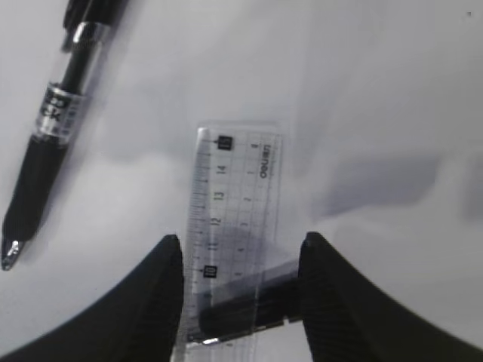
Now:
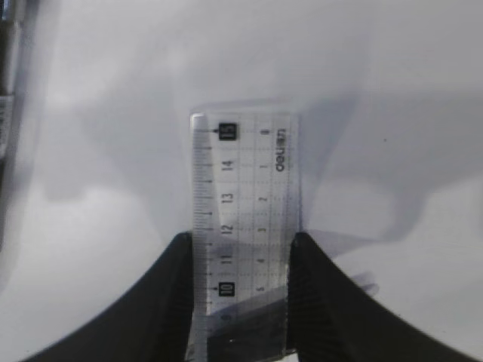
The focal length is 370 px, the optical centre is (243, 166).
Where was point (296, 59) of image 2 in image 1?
[281, 92]
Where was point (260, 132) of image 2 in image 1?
[251, 145]
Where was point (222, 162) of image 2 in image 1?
[217, 166]
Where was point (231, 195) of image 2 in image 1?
[222, 194]
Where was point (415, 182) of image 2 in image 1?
[369, 196]
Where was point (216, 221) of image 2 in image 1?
[208, 214]
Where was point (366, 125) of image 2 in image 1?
[332, 148]
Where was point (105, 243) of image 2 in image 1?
[118, 224]
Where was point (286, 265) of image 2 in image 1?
[262, 256]
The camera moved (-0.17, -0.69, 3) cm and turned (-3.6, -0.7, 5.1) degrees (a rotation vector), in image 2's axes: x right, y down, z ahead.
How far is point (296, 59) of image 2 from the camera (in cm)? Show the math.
Same point in image 1: (281, 92)
Lens distortion: small
With the camera's turn undone = (281, 92) rotated by (3.6, 0.7, -5.1) degrees = (278, 64)
Disparity in x = 278 - 296 = -18 px
Pixels from centre = 278 - 243 = 35 px
Depth = (focal length * move right - pixels from centre * move ahead) / disparity = (370 * (-0.17) - 35 * 3) / (-18) = (-62.9 - 105) / (-18) = -167.9 / (-18) = 9.3 cm
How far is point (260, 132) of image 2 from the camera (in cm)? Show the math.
Same point in image 1: (251, 145)
Lens distortion: small
With the camera's turn undone = (251, 145) rotated by (3.6, 0.7, -5.1) degrees = (253, 121)
Disparity in y = 121 - 132 = -11 px
Pixels from centre = 121 - 166 = -45 px
Depth = (focal length * move down - pixels from centre * move ahead) / disparity = (370 * (-0.69) - (-45) * 3) / (-11) = (-255.3 - (-135)) / (-11) = -120.3 / (-11) = 10.9 cm
